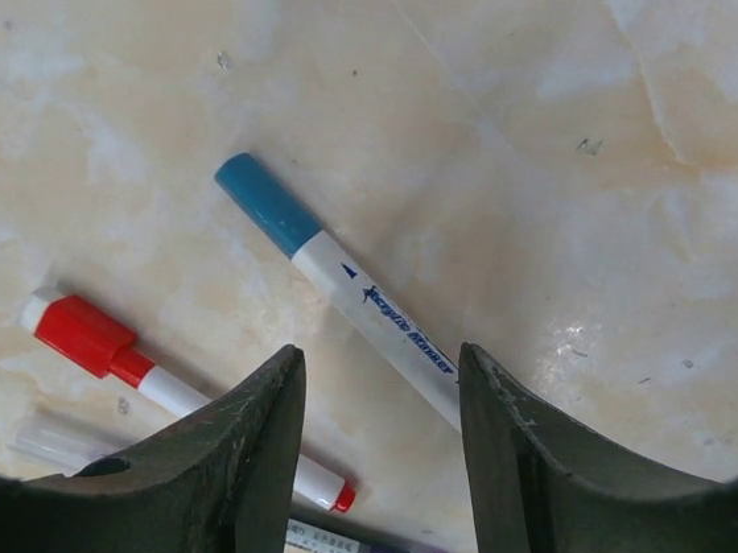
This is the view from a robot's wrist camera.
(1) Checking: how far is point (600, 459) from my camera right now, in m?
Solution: Estimated at 0.076 meters.
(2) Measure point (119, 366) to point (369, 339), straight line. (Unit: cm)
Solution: Estimated: 7.3 centimeters.
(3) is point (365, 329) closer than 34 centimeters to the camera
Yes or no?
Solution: Yes.
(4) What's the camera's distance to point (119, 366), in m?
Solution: I'd say 0.168 meters.
